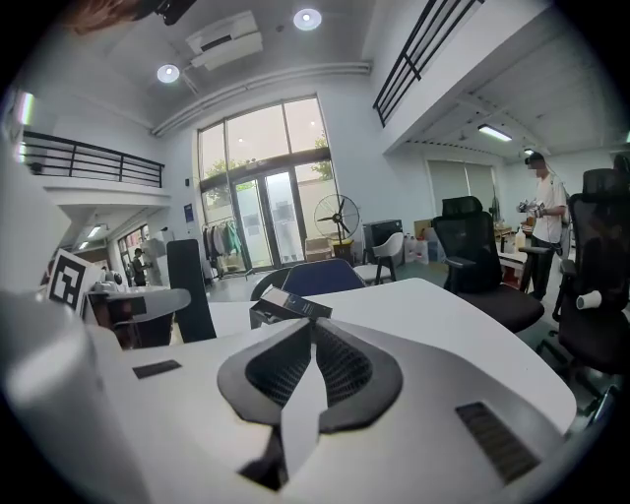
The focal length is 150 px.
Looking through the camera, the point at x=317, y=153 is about 304 centimetres away.
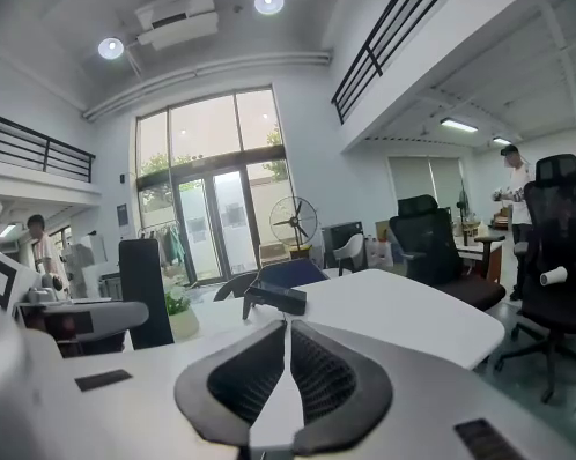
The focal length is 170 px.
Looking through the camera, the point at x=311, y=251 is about 329 centimetres away.
